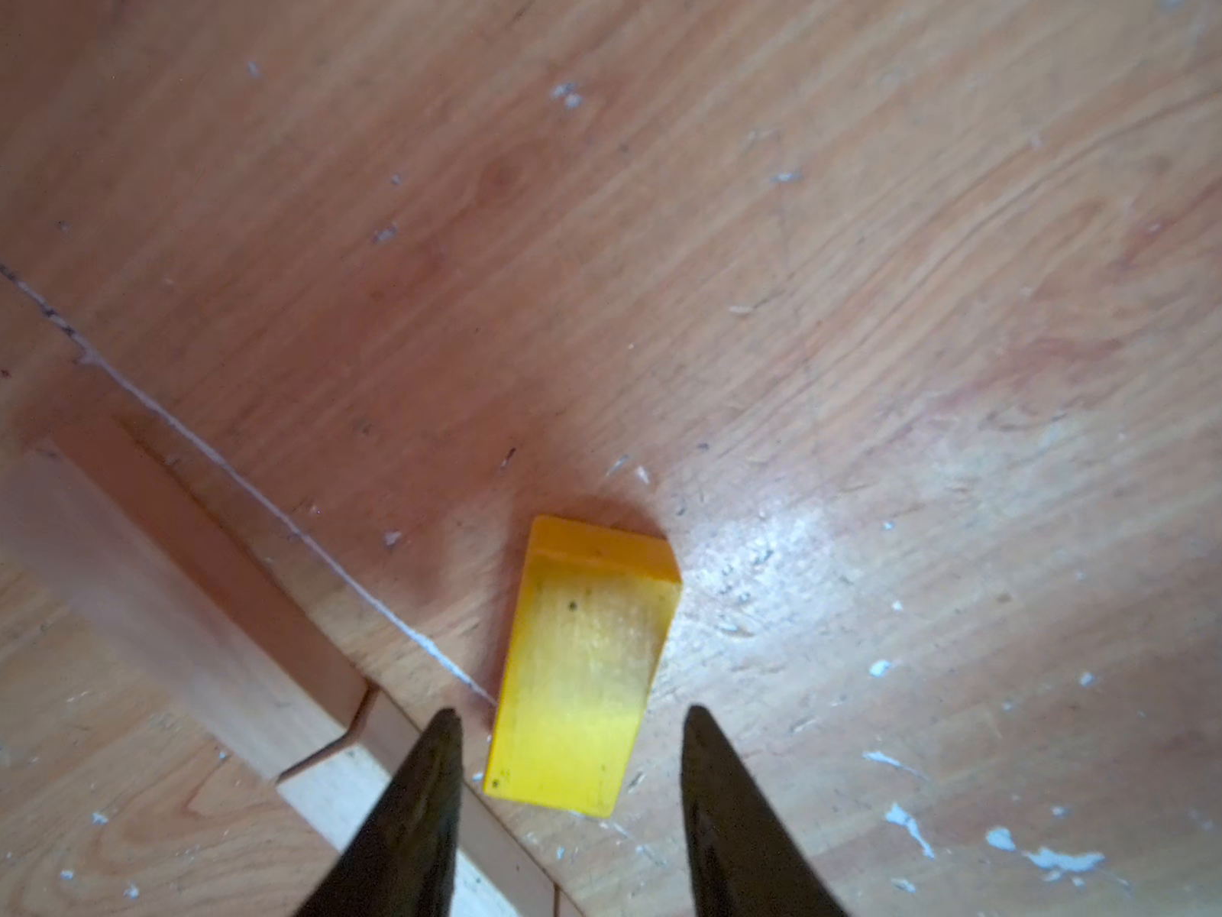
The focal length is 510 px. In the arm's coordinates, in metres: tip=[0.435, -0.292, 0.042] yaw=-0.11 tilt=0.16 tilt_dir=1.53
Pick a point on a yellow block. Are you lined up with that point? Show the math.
Yellow block: at (583, 668)
Going straight down, the gripper lands at: (571, 701)
Offset right in the image ≈ 0.003 m
Offset up in the image ≈ 0.007 m
Image right, in the arm's axes = (cos(yaw), sin(yaw)) = (cos(-0.11), sin(-0.11)) = (0.994, -0.110)
Image up, in the arm's axes = (-sin(yaw), cos(yaw)) = (0.110, 0.994)
Move = offset right × image right + offset up × image up = 0.003 × (0.994, -0.110) + 0.007 × (0.110, 0.994) = (0.004, 0.007) m
New position = tip + move = (0.435, -0.292) + (0.004, 0.007) = (0.439, -0.285) m
Distance to move = √(0.004² + 0.007²) = 0.008 m
Lined up (within 0.02 m)? 0.008 < 0.02, so yes
